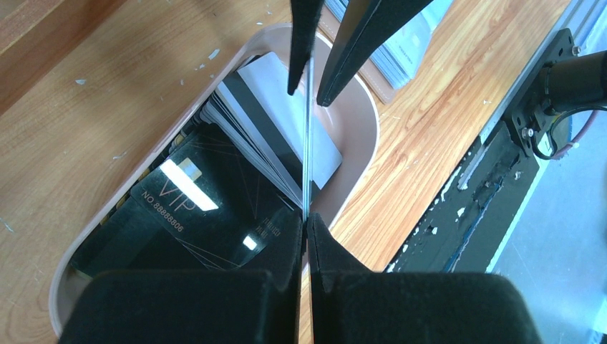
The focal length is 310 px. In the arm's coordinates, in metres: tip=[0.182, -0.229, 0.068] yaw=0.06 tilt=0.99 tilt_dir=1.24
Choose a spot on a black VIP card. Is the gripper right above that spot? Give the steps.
Black VIP card: pixel (207, 195)
Where the gripper would land: (277, 207)
Gap right in the image ~ -0.041 m
Gap up in the image ~ 0.007 m
Image right, in the arm's axes = (cos(yaw), sin(yaw)) = (cos(0.06), sin(0.06)) = (0.998, 0.060)
Image up, in the arm's axes = (-sin(yaw), cos(yaw)) = (-0.060, 0.998)
Move = gap right * image right + gap up * image up = -0.041 * (0.998, 0.060) + 0.007 * (-0.060, 0.998) = (-0.041, 0.005) m
Target = tip + move = (0.182, -0.229) + (-0.041, 0.005) = (0.141, -0.224) m
Distance to move = sqrt((-0.041)**2 + 0.005**2) = 0.041 m
Lined up (within 0.02 m)? 0.041 >= 0.02, so no
